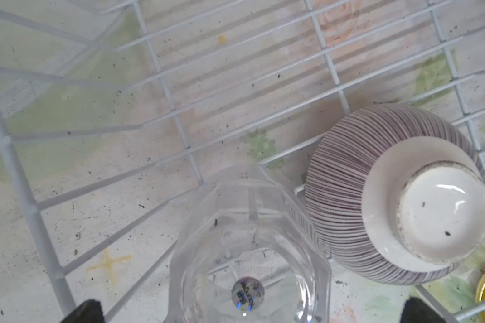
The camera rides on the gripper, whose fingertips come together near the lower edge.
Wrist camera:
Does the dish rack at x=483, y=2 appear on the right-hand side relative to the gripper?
yes

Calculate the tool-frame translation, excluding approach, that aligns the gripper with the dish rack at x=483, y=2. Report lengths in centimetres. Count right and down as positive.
18.4, -7.3

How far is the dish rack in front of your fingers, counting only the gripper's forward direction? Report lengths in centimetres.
19.7

